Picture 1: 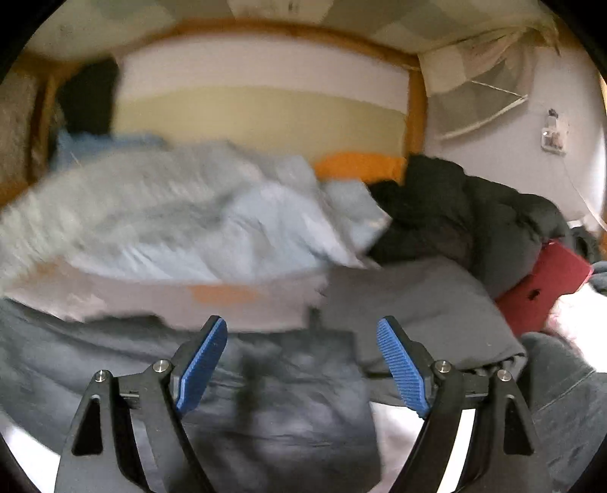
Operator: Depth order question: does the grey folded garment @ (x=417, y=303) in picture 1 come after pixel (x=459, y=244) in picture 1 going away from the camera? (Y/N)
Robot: N
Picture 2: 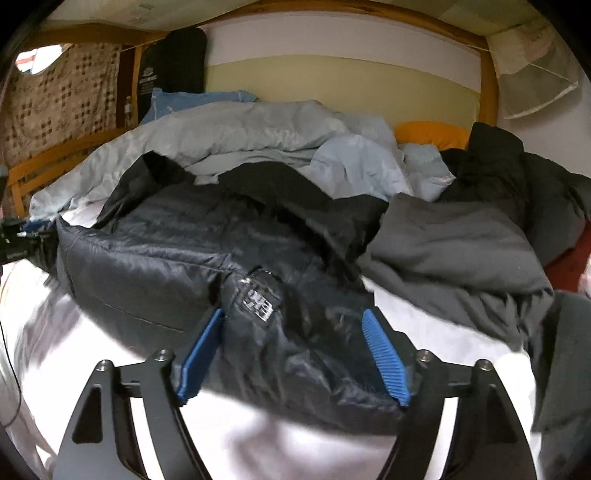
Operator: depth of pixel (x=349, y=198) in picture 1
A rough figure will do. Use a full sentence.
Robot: Pixel (x=349, y=198) in picture 1 appears at a camera distance of 29 inches.
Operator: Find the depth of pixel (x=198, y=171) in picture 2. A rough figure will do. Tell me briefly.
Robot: Pixel (x=198, y=171) in picture 2 sits 26 inches from the camera.
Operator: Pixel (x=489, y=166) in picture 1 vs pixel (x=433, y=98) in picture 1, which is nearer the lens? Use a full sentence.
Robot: Out of pixel (x=489, y=166) in picture 1 and pixel (x=433, y=98) in picture 1, closest to the camera is pixel (x=489, y=166) in picture 1.
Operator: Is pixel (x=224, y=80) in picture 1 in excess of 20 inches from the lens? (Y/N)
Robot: Y
